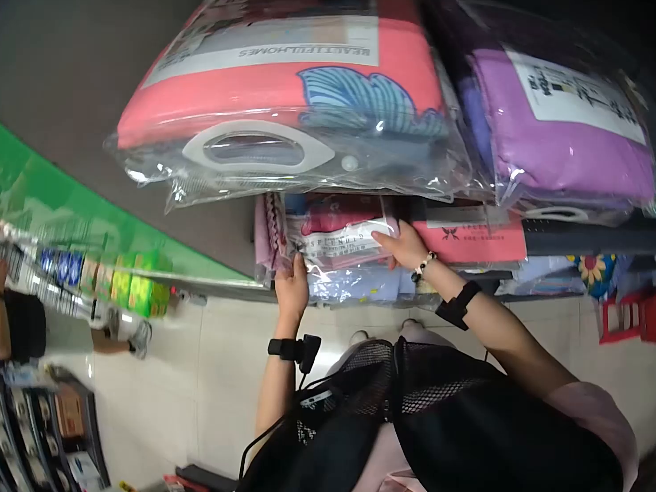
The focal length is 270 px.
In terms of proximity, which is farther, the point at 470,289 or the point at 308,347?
the point at 308,347

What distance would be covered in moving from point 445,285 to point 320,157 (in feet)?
1.033

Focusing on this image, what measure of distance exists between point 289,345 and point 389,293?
50.1cm

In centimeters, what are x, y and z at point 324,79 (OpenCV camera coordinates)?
(-0.3, -10.7, 15.3)

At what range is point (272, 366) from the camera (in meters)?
0.393

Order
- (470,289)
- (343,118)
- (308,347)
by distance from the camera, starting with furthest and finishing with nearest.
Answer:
(308,347), (470,289), (343,118)

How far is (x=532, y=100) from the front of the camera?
0.544 ft

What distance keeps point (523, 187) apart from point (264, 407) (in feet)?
1.430

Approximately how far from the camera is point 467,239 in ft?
1.650

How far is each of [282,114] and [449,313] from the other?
0.392m

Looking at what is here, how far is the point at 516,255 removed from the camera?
489 mm

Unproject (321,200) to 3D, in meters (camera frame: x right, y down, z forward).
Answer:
(-0.013, -0.092, 0.545)

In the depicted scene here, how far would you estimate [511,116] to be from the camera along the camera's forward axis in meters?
0.176

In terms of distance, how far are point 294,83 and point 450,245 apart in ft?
1.488

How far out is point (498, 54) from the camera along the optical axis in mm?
179

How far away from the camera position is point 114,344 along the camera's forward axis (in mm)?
1096

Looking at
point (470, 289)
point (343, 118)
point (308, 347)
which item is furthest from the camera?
point (308, 347)

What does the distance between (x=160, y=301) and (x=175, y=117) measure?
129.7 centimetres

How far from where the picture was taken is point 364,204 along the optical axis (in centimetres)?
49.9

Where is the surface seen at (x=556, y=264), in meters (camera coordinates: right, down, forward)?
(0.811, 0.071, 0.715)

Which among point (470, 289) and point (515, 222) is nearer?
point (470, 289)

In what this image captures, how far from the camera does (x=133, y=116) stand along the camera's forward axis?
0.165 m
